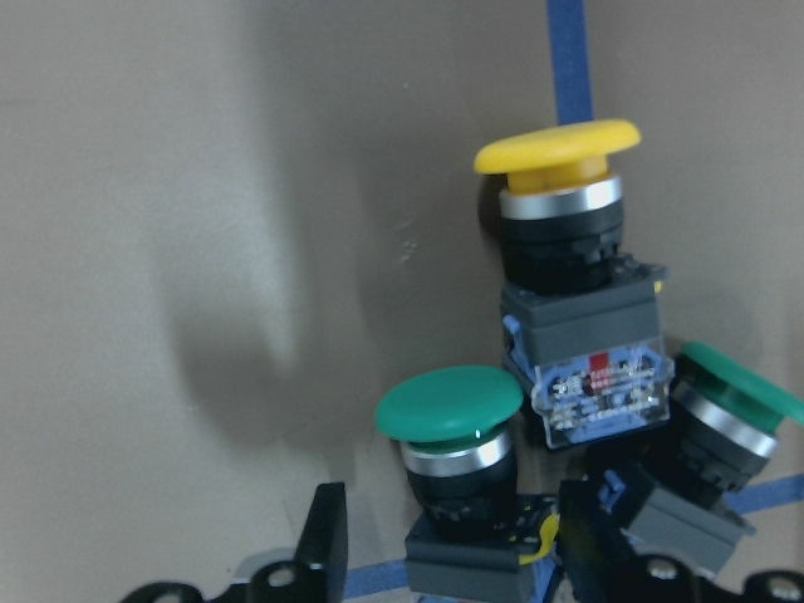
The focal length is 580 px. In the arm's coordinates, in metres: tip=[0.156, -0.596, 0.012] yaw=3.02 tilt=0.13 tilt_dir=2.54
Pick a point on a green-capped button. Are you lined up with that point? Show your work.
Green-capped button: pixel (456, 402)
Where the gripper would land: (450, 512)
Error right in the image ≈ 0.000 m
Error up in the image ≈ 0.035 m
Image right, in the arm's axes = (cos(yaw), sin(yaw)) = (cos(3.02), sin(3.02)) = (-0.993, 0.121)
Image up, in the arm's axes = (-sin(yaw), cos(yaw)) = (-0.121, -0.993)
Move = error right · image right + error up · image up = 0.000 · (-0.993, 0.121) + 0.035 · (-0.121, -0.993) = (-0.004, -0.035) m
Target = tip + move = (0.156, -0.596) + (-0.004, -0.035) = (0.152, -0.631) m
Length of the move = √((-0.004)² + (-0.035)²) = 0.035 m
Lined up (within 0.02 m)? 0.035 ≥ 0.02, so no
